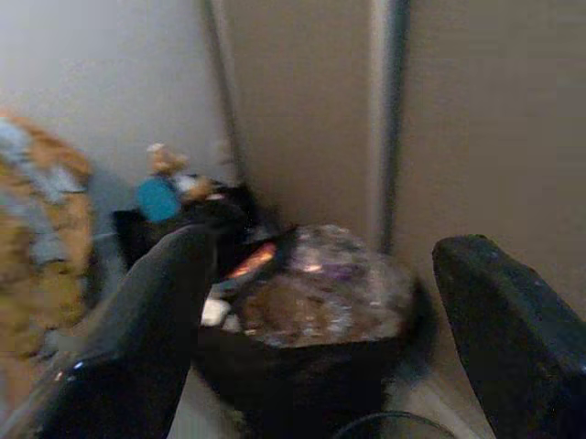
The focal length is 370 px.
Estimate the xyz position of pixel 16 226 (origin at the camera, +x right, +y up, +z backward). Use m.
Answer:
(-0.461, -0.013, -0.611)

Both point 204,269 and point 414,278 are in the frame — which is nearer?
point 204,269

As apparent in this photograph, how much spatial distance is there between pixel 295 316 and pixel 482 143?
1.265 feet

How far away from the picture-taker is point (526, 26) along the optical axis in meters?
0.39

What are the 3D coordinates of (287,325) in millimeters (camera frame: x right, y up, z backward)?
(-15, -178, -623)

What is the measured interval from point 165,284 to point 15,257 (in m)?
0.65

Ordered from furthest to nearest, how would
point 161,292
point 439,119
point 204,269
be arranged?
point 439,119
point 204,269
point 161,292

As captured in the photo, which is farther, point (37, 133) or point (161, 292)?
point (37, 133)

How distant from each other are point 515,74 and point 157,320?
482mm

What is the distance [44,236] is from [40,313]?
0.20 metres

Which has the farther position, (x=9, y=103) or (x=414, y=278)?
(x=9, y=103)

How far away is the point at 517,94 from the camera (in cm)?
42.5

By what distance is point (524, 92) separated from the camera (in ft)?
1.37

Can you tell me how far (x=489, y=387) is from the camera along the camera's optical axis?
77 millimetres

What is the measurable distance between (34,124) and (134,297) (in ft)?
3.64

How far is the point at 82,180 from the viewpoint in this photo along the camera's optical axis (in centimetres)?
104.0

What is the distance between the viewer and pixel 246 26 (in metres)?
0.85

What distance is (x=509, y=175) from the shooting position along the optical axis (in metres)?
0.47

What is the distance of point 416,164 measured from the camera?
613 mm

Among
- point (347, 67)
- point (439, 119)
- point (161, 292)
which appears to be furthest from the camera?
point (347, 67)

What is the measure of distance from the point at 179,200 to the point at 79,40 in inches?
17.75

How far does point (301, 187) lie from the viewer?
91.6 cm

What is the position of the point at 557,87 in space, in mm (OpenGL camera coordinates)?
(273, 138, -388)
